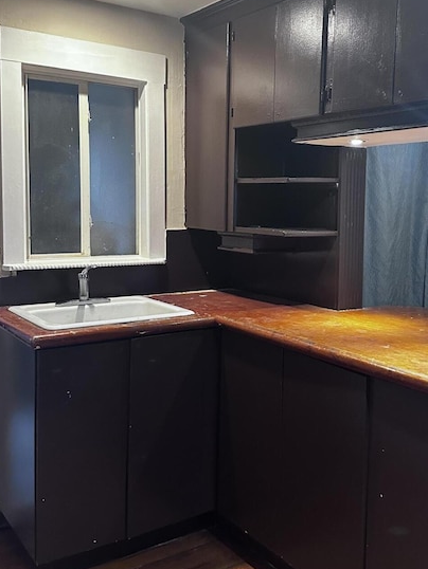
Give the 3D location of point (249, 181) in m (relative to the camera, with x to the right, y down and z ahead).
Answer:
(0.16, -0.47, 2.78)

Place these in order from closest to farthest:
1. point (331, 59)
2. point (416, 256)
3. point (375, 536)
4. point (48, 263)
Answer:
1. point (375, 536)
2. point (331, 59)
3. point (48, 263)
4. point (416, 256)

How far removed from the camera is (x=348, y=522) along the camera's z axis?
1977 millimetres

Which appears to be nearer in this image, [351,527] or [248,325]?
[351,527]

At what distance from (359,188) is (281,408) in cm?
107

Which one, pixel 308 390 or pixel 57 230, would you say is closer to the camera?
pixel 308 390

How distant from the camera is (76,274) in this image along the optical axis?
2896 millimetres

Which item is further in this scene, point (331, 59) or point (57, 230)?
point (57, 230)

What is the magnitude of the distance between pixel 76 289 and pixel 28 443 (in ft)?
2.60

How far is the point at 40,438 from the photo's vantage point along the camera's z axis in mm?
2276

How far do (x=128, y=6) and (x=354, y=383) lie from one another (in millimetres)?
2056

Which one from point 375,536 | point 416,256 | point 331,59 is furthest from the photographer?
point 416,256

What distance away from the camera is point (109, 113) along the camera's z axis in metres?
2.98

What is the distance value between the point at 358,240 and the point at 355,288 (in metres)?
0.21

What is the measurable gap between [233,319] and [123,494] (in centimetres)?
78

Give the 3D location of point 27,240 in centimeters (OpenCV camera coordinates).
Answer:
(-82, -20, 280)

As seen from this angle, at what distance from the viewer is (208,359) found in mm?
2583

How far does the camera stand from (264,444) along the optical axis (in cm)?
236

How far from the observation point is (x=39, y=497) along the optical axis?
230 centimetres

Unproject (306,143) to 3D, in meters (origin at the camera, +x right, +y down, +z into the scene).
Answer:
(0.39, -0.60, 2.57)

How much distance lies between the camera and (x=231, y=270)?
11.0ft

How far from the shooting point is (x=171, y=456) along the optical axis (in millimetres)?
2553

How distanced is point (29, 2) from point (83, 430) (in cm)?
180
